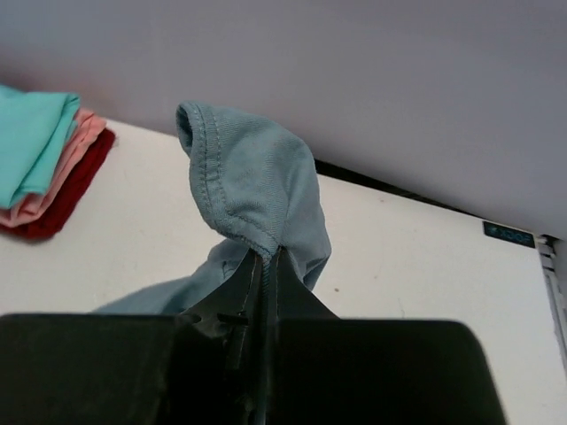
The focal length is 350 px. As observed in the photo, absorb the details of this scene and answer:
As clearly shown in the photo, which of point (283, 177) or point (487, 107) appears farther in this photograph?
point (487, 107)

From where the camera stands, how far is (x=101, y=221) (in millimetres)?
544

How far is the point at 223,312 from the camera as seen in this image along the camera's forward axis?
8.0cm

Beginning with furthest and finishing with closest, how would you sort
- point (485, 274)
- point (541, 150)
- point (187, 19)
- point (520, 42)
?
1. point (485, 274)
2. point (541, 150)
3. point (187, 19)
4. point (520, 42)

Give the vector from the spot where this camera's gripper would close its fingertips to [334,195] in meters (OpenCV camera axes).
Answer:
(0.100, -0.059, 0.496)

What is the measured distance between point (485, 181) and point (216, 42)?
0.51m

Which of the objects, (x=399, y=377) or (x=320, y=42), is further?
(x=320, y=42)

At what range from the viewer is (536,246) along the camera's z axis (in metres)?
0.67

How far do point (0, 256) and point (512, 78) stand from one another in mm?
747

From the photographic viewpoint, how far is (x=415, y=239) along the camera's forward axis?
628 millimetres

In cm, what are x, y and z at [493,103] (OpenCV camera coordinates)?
(29.7, -16.2, 48.4)

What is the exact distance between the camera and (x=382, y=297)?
1.845ft

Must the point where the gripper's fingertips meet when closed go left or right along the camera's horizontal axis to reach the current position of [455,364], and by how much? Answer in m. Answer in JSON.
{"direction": "right", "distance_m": 0.022}

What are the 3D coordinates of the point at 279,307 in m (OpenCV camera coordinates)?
(-0.001, 0.022, 0.083)

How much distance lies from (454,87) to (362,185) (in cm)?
24.9

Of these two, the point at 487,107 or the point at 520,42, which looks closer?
the point at 520,42

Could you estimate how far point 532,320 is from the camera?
58.9 centimetres

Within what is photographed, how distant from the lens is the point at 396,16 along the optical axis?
1.379 ft

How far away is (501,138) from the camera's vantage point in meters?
0.53

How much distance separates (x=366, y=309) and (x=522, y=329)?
0.905 ft

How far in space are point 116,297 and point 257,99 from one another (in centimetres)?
37.8

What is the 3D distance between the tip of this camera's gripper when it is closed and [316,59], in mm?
426

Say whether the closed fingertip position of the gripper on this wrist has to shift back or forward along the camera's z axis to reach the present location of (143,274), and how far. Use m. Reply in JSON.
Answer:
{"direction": "forward", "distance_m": 0.366}

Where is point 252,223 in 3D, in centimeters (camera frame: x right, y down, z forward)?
(-1.2, 0.2, 13.2)

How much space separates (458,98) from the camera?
1.617 ft

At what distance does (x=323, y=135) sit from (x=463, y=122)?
0.734 ft

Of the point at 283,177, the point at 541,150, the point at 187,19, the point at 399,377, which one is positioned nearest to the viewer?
the point at 399,377
